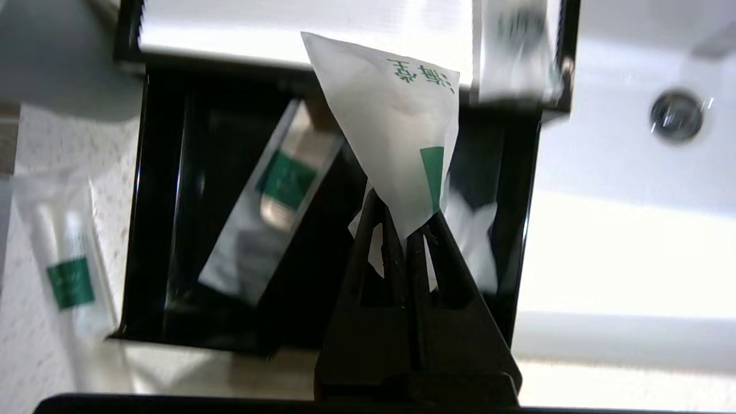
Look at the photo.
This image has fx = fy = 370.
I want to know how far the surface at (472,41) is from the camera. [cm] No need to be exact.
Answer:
The depth is 19 cm.
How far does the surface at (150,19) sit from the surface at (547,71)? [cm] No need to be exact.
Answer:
Close to 19 cm.
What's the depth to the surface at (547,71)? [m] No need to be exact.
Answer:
0.18 m.
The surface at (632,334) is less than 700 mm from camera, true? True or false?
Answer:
true
